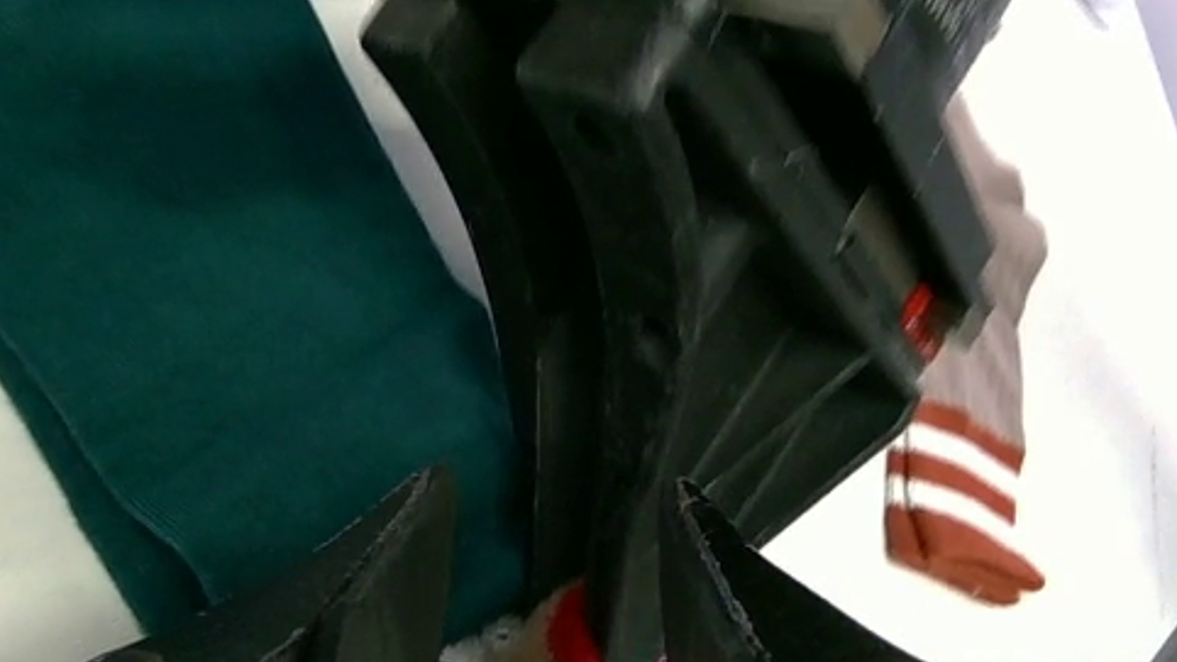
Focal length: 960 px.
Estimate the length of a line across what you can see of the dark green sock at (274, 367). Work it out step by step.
Real size ≈ 8.5 cm
Edges: (65, 492), (442, 267)
Size in the image = √((442 - 65)² + (492 - 267)²) = 439 px
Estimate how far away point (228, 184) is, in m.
0.176
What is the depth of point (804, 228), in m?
0.132
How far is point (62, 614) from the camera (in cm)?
14.6
